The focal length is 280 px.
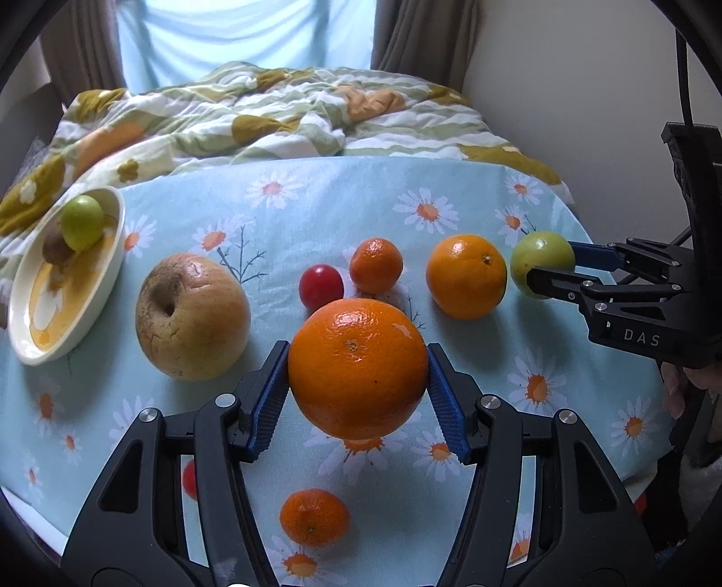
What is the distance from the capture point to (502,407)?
0.220 feet

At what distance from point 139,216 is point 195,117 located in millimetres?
616

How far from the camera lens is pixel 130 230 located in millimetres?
205

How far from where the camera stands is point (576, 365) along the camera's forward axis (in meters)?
0.17

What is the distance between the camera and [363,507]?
119 mm

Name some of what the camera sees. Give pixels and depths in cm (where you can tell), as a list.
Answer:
- small red cherry tomato (321,287): 16.6 cm
- pale blue daisy-print tablecloth (316,212): 23.3 cm
- cream oval dish (115,253)
- small green fruit (82,222)
- wrinkled yellow-brown apple (193,316): 11.2 cm
- small mandarin (376,265): 17.5 cm

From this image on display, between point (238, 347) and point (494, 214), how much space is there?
25.9 cm

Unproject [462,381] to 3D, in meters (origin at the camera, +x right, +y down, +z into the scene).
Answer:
(0.034, 0.035, 0.084)

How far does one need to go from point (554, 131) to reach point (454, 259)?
83.8 centimetres

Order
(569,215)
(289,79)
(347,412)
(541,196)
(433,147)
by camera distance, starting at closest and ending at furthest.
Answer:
1. (347,412)
2. (569,215)
3. (541,196)
4. (433,147)
5. (289,79)

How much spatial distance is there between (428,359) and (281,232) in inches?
6.36

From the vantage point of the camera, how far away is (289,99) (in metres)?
0.73

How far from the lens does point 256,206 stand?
0.758 feet

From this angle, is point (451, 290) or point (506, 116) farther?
point (506, 116)

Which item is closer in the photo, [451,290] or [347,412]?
[347,412]

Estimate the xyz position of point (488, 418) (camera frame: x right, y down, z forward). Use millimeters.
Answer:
(37, 40, 65)

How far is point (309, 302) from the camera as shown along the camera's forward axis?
168 millimetres

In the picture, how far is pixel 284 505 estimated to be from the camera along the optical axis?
0.10 metres
